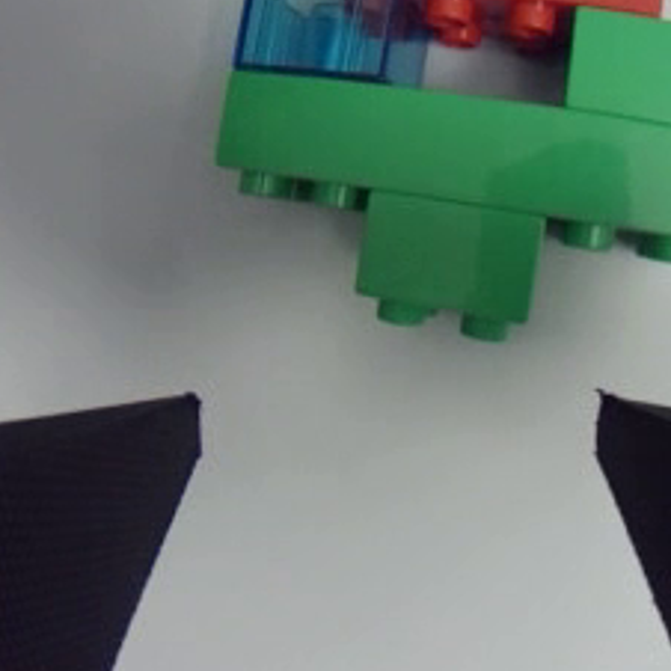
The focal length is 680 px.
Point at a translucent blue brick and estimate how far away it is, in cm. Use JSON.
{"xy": [331, 31], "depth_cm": 12.4}
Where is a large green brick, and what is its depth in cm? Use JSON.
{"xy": [562, 164], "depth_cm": 11.3}
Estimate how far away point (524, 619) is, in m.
0.14
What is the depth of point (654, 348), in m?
0.14
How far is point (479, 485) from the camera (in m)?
0.15
